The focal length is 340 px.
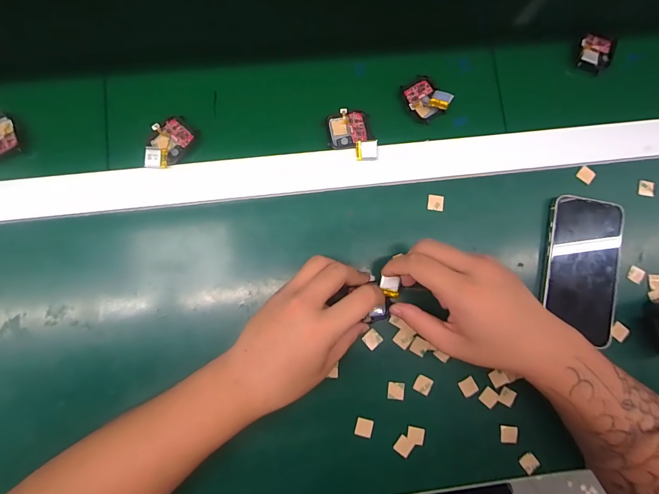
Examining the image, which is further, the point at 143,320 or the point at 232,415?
the point at 143,320

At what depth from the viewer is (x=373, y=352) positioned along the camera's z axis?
330mm

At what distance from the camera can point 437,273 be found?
26.3 centimetres

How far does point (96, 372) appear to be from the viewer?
31.7cm

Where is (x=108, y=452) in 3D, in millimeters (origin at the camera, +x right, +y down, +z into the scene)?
(-164, 152, 252)

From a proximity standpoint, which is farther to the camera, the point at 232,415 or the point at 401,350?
the point at 401,350

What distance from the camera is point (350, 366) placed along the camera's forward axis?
0.328m

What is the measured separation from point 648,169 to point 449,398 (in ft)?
1.025

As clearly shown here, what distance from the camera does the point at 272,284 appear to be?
33.0 centimetres

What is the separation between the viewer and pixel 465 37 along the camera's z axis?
0.882 m

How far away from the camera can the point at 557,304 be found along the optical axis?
1.094 feet

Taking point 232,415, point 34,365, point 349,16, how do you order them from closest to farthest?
point 232,415 → point 34,365 → point 349,16

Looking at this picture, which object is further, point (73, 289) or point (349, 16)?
point (349, 16)

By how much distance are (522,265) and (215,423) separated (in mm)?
314

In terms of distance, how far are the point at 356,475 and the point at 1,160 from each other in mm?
452

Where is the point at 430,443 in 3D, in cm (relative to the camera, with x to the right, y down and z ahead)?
(9.6, 18.7, 32.5)

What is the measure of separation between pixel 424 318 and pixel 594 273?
190mm

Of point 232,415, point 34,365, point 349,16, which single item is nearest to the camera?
point 232,415

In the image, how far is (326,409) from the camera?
321 millimetres

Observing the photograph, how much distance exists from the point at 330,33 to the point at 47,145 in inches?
36.04

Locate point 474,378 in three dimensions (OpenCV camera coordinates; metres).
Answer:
(0.142, 0.128, 0.333)

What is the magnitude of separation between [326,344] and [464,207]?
0.661 feet

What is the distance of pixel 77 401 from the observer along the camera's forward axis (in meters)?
0.314
